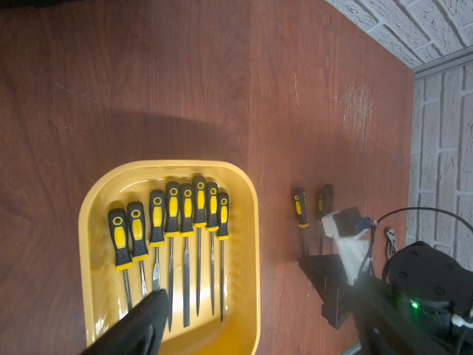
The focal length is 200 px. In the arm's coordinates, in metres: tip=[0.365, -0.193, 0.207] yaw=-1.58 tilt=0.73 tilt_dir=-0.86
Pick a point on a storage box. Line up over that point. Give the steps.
Storage box: pixel (85, 214)
Going straight down, the gripper lands at: (180, 224)
Gap right in the image ≈ -0.081 m
Gap up in the image ≈ 0.027 m
Image right, in the arm's axes = (cos(yaw), sin(yaw)) = (cos(-1.58), sin(-1.58)) = (-0.009, -1.000)
Image up, in the arm's axes = (-sin(yaw), cos(yaw)) = (1.000, -0.009)
Move = gap right × image right + gap up × image up = -0.081 × (-0.009, -1.000) + 0.027 × (1.000, -0.009) = (0.028, 0.081) m
Goal = tip + move = (0.365, -0.193) + (0.028, 0.081) = (0.393, -0.112) m
Length of the move = √(0.028² + 0.081²) = 0.086 m
Lined up before the move (within 0.02 m)? 0.086 ≥ 0.02, so no
